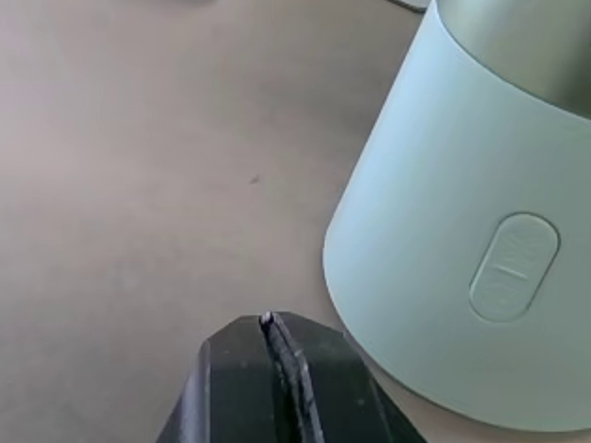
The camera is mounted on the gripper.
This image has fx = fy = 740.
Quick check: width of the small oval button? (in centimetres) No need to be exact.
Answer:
1 cm.
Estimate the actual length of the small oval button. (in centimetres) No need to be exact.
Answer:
2 cm.
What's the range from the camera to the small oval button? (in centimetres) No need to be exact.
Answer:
13 cm.
